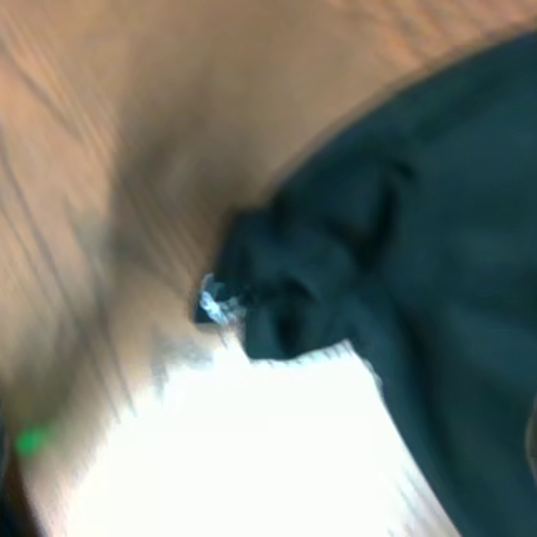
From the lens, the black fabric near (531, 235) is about 255 millimeters away.
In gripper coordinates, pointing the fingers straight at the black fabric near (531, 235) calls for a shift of 126 millimeters right and 35 millimeters down.
